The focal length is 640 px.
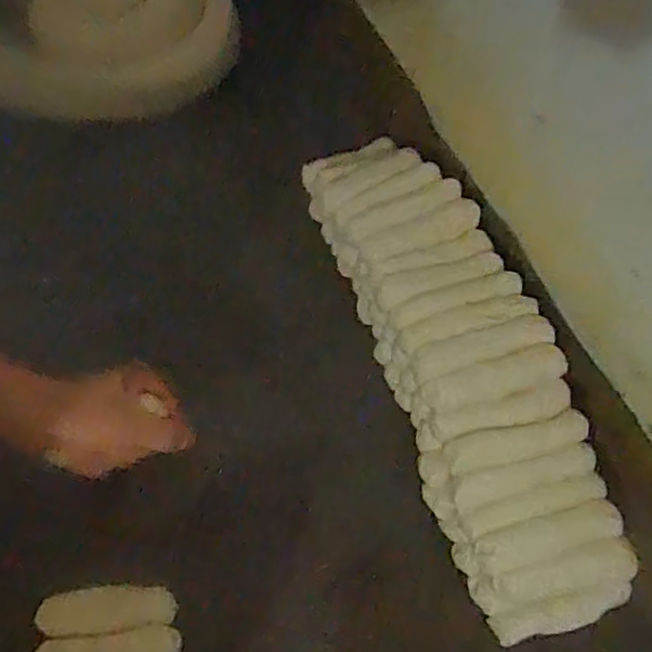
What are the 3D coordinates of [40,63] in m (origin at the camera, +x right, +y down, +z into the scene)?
(-0.319, -0.293, 0.713)

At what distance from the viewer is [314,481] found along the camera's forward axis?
2.170 feet

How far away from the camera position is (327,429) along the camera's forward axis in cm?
68.7

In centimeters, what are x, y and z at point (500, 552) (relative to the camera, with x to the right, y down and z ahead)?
(13.6, 17.6, 50.4)

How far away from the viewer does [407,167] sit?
673 mm

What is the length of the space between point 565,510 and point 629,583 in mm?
79

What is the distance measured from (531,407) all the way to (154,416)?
0.307 meters

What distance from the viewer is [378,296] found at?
1.951 ft

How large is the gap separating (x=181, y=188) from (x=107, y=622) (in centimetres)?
48.4

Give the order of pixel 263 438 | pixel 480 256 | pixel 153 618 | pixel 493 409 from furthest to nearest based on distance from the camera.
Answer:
pixel 263 438 > pixel 480 256 > pixel 493 409 > pixel 153 618

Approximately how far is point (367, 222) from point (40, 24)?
430mm

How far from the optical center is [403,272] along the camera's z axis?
23.42 inches

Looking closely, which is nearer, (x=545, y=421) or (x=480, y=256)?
(x=545, y=421)

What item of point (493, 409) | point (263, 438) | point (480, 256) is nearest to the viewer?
point (493, 409)

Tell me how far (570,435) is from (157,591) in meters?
0.357

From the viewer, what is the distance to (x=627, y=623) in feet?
1.697

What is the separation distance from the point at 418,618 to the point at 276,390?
0.906 feet

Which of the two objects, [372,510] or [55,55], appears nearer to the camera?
[372,510]

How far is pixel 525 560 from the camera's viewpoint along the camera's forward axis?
50.5 centimetres

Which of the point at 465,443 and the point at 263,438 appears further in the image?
the point at 263,438

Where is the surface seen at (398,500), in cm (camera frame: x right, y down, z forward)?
(7.0, 17.1, 63.1)

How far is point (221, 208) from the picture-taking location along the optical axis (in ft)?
2.590

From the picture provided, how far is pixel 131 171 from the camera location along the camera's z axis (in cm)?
75.1
